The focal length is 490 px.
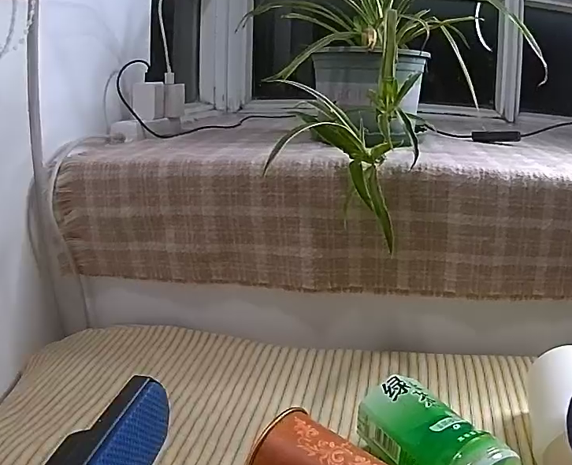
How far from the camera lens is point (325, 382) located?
1.486ft

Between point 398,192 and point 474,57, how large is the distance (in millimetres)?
870

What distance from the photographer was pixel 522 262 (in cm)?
45.3

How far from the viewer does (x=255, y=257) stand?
0.512 m

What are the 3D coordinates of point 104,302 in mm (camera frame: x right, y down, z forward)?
(-230, 84, 575)

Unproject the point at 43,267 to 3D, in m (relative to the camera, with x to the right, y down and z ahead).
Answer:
(-0.311, 0.041, 0.563)

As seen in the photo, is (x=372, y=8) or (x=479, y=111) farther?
(x=479, y=111)

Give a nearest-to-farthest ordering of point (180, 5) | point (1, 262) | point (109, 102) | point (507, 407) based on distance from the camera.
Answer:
point (507, 407) → point (1, 262) → point (109, 102) → point (180, 5)

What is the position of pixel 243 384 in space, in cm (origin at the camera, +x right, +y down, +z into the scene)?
(-4.3, 14.5, 45.2)

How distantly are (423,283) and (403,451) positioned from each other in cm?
22.1

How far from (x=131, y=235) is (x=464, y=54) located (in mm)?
987

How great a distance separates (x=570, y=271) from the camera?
44.7 centimetres

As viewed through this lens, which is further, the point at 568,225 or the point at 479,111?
the point at 479,111

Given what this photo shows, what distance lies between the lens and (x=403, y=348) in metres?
0.515

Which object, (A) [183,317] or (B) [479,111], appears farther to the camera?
(B) [479,111]

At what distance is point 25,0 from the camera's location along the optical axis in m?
0.464

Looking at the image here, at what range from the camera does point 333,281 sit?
50.2 centimetres

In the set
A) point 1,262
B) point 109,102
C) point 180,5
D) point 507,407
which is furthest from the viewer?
point 180,5

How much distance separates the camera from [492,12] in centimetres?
107.6

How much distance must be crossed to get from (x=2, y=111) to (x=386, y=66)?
0.416 metres

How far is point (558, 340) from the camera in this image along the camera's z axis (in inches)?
18.61

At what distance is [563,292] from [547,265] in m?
0.041

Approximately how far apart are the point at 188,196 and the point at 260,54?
85.6 centimetres
